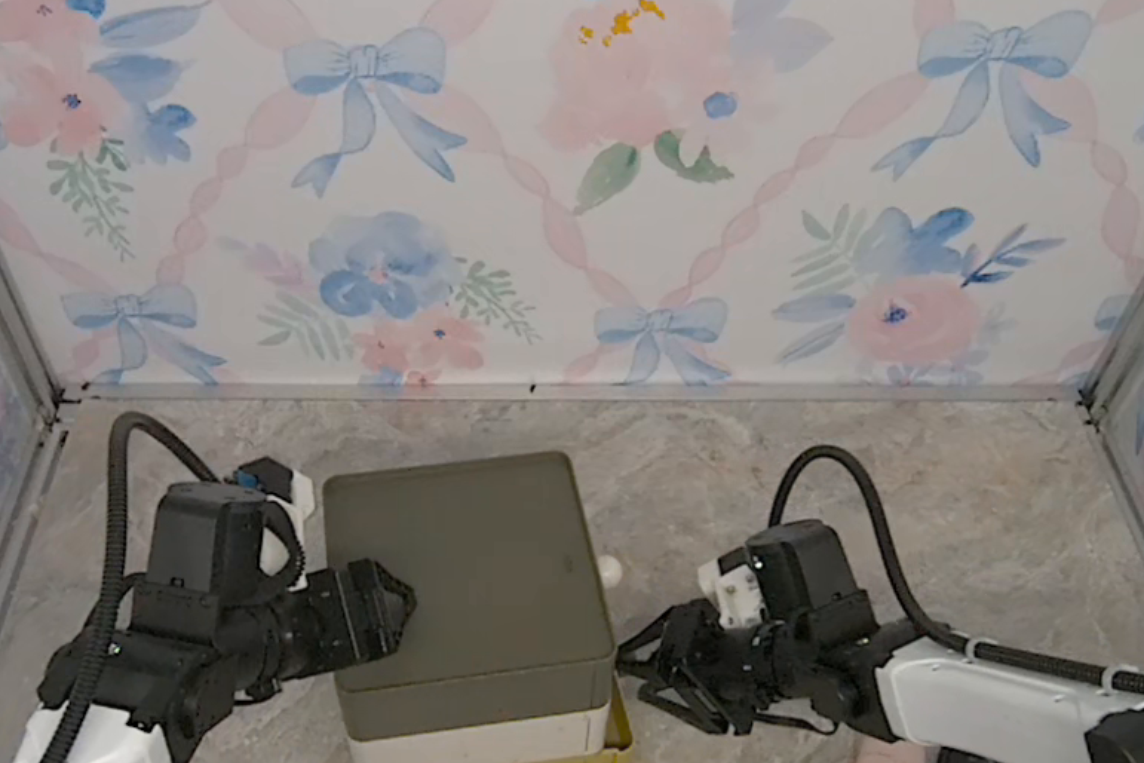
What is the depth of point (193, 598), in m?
0.611
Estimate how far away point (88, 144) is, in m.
1.042
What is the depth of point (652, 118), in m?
1.024
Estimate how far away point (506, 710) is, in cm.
80.0
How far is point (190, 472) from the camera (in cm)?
71.3
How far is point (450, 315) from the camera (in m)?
1.199
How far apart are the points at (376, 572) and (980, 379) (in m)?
0.845
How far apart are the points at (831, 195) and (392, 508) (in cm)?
55.2
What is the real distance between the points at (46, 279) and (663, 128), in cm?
64.8
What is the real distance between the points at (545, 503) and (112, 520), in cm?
37.8
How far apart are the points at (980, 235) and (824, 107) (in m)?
0.234
